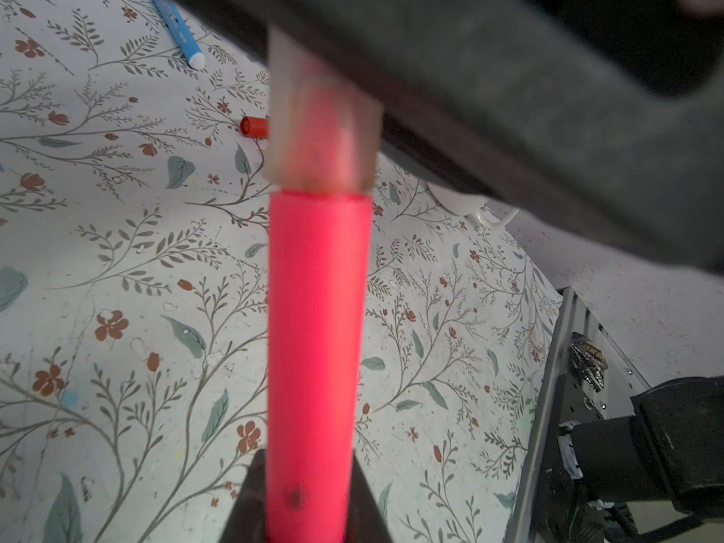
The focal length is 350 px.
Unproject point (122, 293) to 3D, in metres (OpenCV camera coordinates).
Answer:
(-0.138, 0.012, 0.182)

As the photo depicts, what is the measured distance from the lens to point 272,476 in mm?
61

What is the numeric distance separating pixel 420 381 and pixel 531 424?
5.97 inches

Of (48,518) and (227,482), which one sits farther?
(227,482)

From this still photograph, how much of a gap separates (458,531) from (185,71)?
414 mm

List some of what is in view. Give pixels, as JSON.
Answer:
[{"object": "red pen", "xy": [315, 326]}]

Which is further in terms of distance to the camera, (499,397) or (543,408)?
(543,408)

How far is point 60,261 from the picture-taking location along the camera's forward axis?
16.8 cm

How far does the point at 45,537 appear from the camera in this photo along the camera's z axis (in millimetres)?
124

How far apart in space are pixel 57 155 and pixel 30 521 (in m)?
0.186

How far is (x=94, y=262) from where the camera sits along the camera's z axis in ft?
0.587

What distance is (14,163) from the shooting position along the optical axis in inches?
6.80

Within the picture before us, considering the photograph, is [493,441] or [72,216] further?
[493,441]

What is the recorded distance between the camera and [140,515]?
5.82 inches

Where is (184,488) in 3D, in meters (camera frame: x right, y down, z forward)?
(-0.089, 0.102, 0.164)

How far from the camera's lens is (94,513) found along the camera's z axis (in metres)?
0.137

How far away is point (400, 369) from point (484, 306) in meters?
0.178

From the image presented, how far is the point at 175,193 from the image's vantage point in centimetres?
23.3
